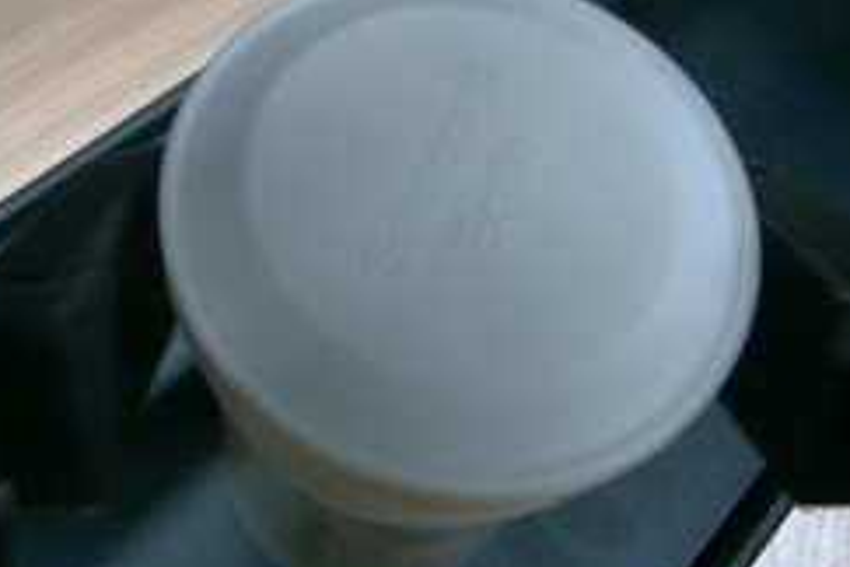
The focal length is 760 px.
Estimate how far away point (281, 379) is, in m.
0.069
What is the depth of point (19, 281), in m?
0.073
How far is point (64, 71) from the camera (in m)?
0.253
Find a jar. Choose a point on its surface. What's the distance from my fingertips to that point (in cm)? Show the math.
Where the fingertips would meet: pixel (429, 236), depth: about 11.2 cm
Jar: pixel (442, 281), depth: about 7.5 cm
Ahead = object depth - fingertip depth = 7.5 - 11.2 = -3.7 cm
Right of the fingertips: about -0.2 cm
Down from the fingertips: about 0.2 cm
Total distance = sqrt(ahead^2 + right^2 + down^2) = sqrt((-3.7)^2 + (-0.2)^2 + 0.2^2) = 3.7 cm
